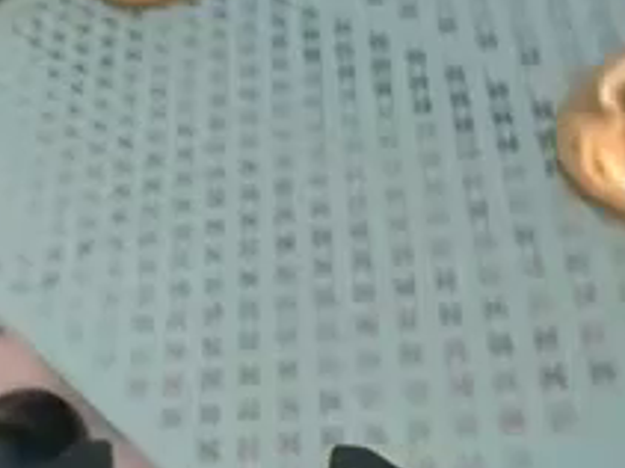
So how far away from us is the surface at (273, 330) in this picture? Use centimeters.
28.0 centimeters.
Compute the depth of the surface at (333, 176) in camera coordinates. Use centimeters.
31.0 centimeters.
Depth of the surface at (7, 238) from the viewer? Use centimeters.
32.5 centimeters.
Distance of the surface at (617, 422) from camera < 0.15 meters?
No.
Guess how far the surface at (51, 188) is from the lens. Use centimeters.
33.6 centimeters.
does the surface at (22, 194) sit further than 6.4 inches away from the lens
Yes.
